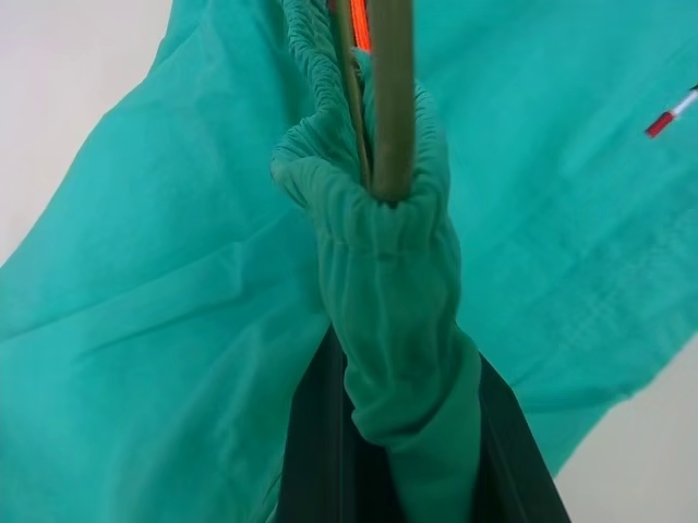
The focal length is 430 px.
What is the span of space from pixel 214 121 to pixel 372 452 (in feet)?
0.33

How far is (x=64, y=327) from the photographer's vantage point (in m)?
0.12

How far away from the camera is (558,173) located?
161mm

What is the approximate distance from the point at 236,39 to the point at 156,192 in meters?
0.05

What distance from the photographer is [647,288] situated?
153 mm

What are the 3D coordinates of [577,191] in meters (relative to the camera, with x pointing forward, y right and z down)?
(0.161, 0.085, -0.027)

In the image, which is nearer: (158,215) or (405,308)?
(405,308)

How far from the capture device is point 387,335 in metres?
0.06

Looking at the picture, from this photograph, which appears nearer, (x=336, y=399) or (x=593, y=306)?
(x=336, y=399)

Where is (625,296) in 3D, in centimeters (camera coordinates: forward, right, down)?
(15.7, 10.1, 1.2)

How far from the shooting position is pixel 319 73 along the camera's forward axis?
0.238 ft

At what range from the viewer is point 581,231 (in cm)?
16.2

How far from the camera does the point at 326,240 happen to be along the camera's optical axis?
61 millimetres

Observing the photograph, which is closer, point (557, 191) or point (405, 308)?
point (405, 308)

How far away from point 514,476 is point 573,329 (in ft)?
0.40

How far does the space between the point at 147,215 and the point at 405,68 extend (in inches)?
3.98

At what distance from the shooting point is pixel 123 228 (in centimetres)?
12.4

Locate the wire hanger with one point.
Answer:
(390, 109)
